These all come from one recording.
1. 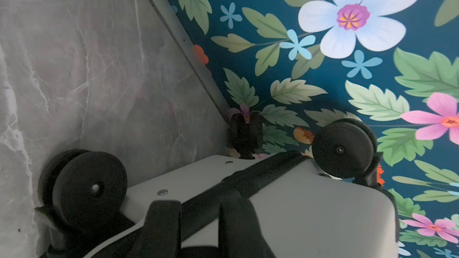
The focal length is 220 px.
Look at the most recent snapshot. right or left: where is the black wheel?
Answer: Left
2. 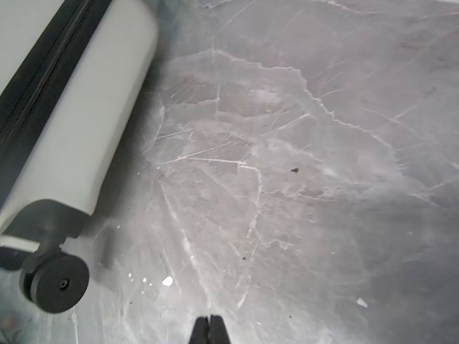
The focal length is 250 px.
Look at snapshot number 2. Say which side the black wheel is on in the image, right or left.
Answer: Left
